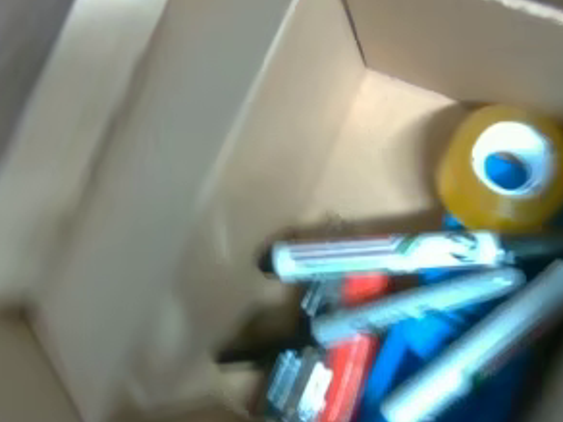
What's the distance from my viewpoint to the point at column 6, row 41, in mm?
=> 378mm
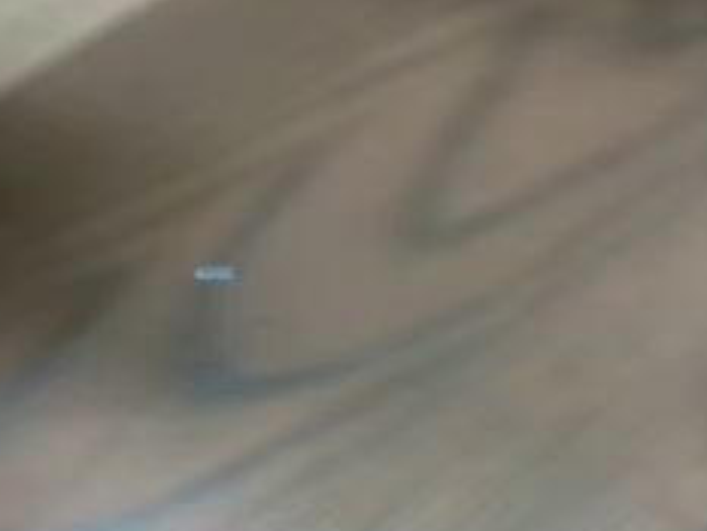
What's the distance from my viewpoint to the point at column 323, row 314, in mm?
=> 337mm
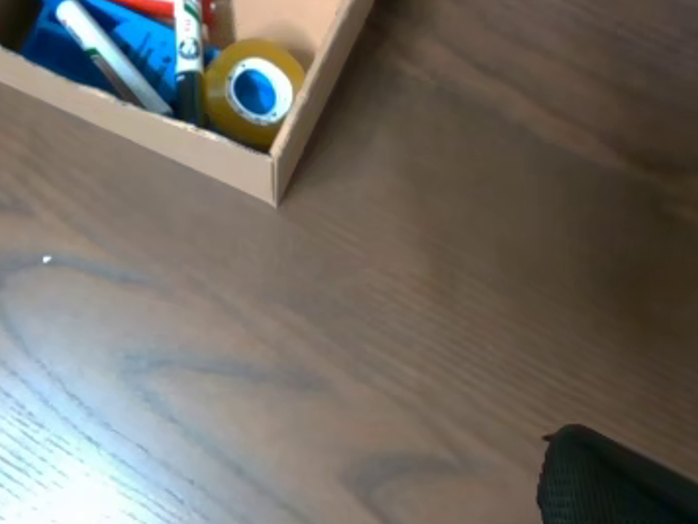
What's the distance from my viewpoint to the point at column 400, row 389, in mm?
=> 357mm
